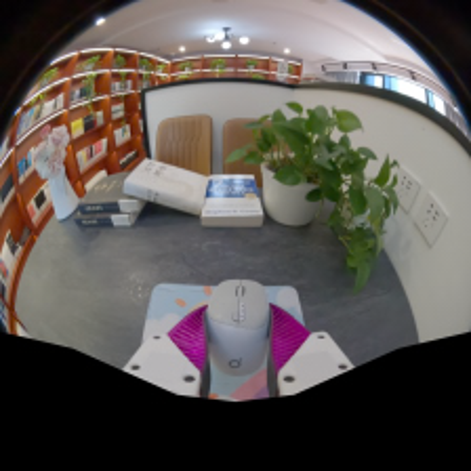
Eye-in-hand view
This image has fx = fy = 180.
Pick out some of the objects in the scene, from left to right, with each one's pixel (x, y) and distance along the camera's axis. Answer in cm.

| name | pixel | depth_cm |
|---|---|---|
| dark gray book | [108, 196] | 40.5 |
| white book | [156, 181] | 41.4 |
| colorful mouse pad | [169, 303] | 27.7 |
| brown wooden chair | [183, 141] | 112.6 |
| white book | [232, 200] | 44.9 |
| brown wooden chair | [236, 133] | 86.6 |
| white flower vase | [289, 205] | 38.5 |
| green potted plant | [308, 160] | 26.6 |

